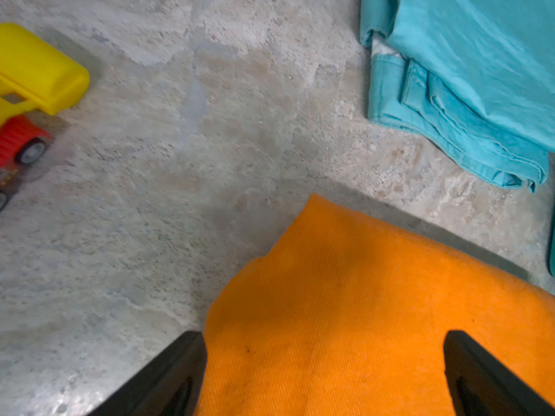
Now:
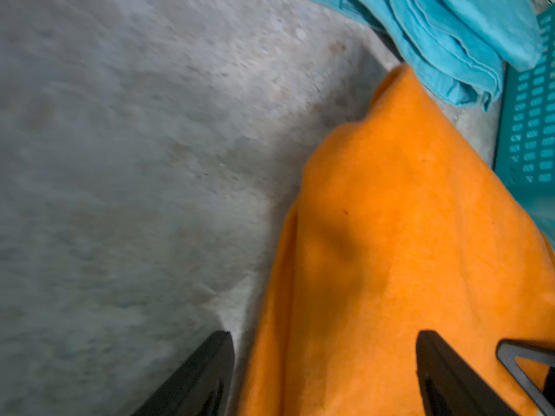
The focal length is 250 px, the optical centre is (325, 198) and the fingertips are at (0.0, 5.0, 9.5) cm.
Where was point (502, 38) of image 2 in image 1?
[542, 137]
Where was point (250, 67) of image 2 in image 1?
[340, 171]
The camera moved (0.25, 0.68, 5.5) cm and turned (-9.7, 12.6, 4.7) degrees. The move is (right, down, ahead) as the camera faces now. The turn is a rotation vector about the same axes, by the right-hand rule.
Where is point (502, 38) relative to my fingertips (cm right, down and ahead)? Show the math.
In image 1: (542, 137)
Lens distortion: small, but non-square pixels can throw off triangulation
Depth by eye ≈ 17.0 cm
Right of the camera ≈ 12.1 cm
Down from the camera ≈ -10.2 cm
From the fingertips = (right, down, depth) − fingertips = (12.1, -10.2, 17.0) − (0.0, 5.0, 9.5) = (12.1, -15.2, 7.5) cm
Would closing now pinch that exact spot? no
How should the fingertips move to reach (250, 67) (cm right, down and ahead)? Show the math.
In image 1: (340, 171)
Lens distortion: small
Without the rotation = (340, 171) rotated by (9.7, -12.6, -4.7) degrees = (280, 127)
Parallax in y = 127 − 67 = 60 px
Pixels from centre = 127 − 198 = -71 px
Depth = (focal length × move down − pixels from centre × move ahead) / parallax = (250 × 0.68 − (-71) × 5.5) / 60 = (170 − (-390.5)) / 60 = 560.5 / 60 = 9.3 cm
Right of the camera ≈ -2.8 cm
Down from the camera ≈ -4.6 cm
From the fingertips = (right, down, depth) − fingertips = (-2.8, -4.6, 9.3) − (0.0, 5.0, 9.5) = (-2.8, -9.6, -0.2) cm
Would closing now pinch that exact spot? no
